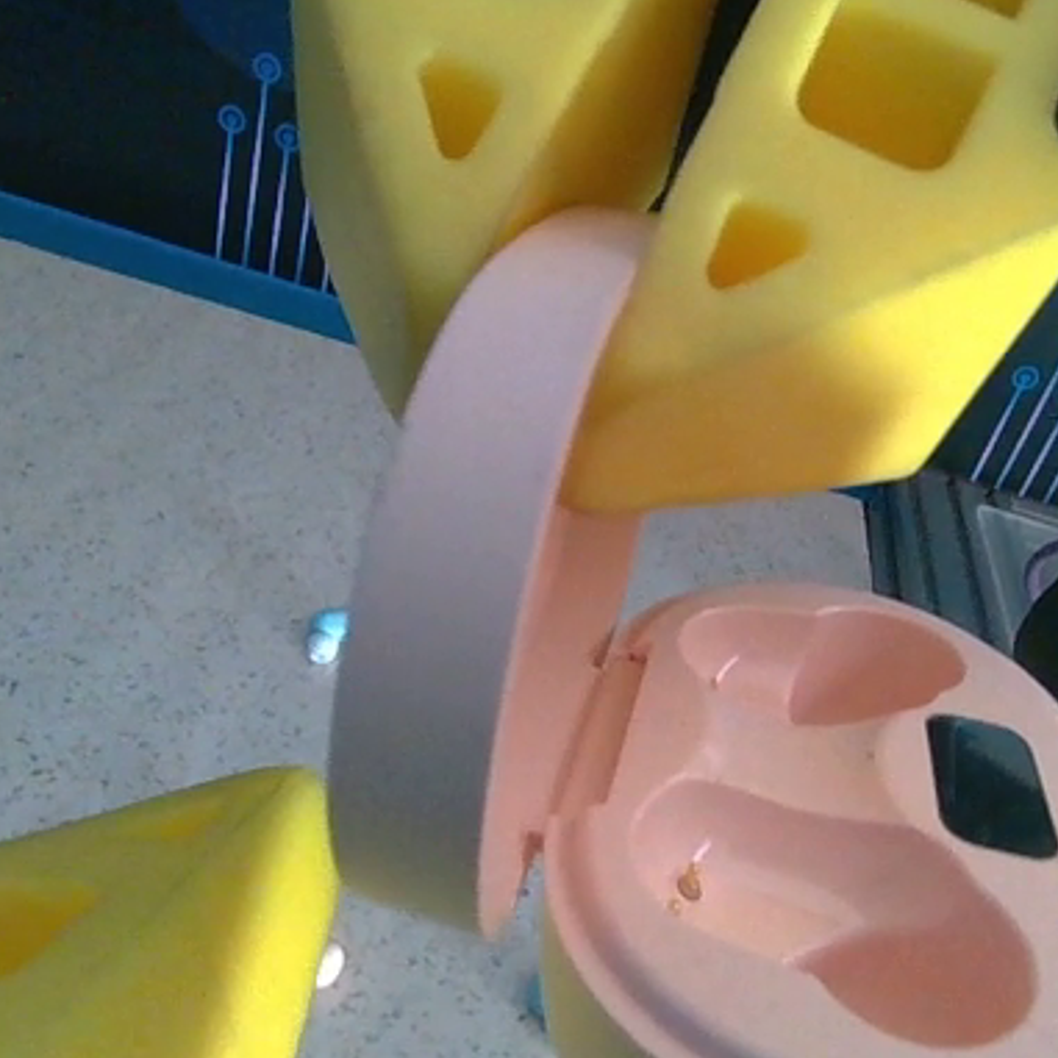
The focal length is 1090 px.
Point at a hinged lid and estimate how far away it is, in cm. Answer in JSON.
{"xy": [487, 587], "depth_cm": 4.6}
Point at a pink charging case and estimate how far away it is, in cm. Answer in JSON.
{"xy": [778, 928], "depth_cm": 6.8}
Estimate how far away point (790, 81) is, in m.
0.064
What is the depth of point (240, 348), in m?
0.624
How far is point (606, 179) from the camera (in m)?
0.075
